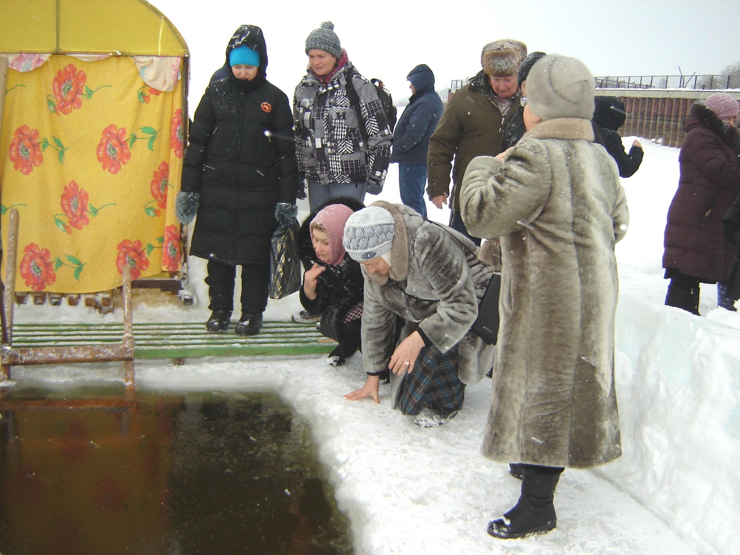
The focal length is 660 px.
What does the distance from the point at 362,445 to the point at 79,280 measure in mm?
2611

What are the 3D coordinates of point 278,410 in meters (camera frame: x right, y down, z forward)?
(-0.47, 0.69, 3.42)

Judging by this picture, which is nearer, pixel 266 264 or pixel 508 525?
pixel 508 525

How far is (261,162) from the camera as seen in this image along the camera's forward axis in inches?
158

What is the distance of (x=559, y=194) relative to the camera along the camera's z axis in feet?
6.68

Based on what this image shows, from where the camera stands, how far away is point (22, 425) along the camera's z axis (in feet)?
10.4

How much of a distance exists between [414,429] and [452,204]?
167 centimetres

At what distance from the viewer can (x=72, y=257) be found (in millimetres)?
4504

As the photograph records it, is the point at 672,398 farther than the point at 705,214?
No

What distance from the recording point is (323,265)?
143 inches

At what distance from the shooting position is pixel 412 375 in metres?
3.19

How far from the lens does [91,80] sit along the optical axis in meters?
4.34

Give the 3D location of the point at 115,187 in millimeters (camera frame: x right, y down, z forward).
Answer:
(-1728, -610, 4477)

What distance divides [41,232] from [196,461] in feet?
7.91

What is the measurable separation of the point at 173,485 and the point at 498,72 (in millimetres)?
2840

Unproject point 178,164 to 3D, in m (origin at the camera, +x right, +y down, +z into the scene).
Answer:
(-1.30, -0.77, 4.48)

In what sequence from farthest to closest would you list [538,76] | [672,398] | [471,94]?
[471,94] > [672,398] > [538,76]

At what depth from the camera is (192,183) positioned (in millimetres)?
4035

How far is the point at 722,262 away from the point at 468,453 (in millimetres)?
2329

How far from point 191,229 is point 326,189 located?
1.12 meters

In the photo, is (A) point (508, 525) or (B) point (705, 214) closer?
(A) point (508, 525)

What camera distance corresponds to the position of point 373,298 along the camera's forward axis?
319cm

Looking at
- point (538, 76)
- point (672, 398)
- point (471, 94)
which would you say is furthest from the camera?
point (471, 94)
